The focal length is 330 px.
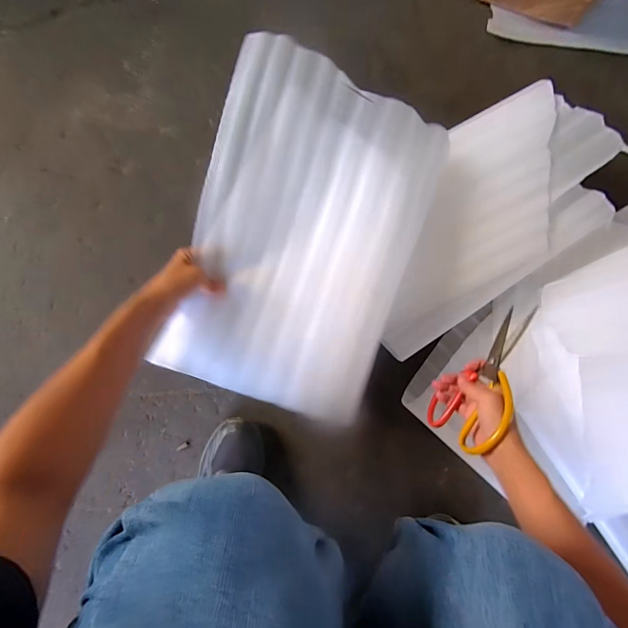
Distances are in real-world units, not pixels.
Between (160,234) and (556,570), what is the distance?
0.630 metres

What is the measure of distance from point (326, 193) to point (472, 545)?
373mm

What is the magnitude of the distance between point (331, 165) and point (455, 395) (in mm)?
340

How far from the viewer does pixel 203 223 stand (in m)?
0.392

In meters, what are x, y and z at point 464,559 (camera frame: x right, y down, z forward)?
(0.094, 0.152, 0.203)

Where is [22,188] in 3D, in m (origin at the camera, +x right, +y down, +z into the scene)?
(-0.510, -0.219, 0.572)

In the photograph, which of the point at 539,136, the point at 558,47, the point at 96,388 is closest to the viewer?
the point at 96,388

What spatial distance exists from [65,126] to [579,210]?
85.4cm

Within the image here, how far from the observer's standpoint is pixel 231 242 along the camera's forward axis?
40.8cm

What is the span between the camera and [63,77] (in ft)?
1.932

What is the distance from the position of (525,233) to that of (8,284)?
82.7 cm

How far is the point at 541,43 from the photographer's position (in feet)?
1.935

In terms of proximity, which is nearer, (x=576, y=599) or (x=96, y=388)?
(x=576, y=599)

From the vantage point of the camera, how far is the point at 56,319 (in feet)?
1.812

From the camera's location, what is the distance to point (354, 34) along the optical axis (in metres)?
0.584

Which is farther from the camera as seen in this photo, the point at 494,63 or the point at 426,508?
the point at 494,63

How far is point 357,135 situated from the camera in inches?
15.97

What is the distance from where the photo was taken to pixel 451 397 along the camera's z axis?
443mm

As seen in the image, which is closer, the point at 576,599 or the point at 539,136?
the point at 576,599

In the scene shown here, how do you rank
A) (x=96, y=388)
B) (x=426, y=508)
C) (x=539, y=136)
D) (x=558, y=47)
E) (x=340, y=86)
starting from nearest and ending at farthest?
(x=96, y=388) → (x=340, y=86) → (x=539, y=136) → (x=426, y=508) → (x=558, y=47)

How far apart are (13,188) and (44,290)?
0.193m

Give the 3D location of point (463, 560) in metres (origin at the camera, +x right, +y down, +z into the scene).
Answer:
(0.093, 0.153, 0.203)

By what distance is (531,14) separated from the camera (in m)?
0.578
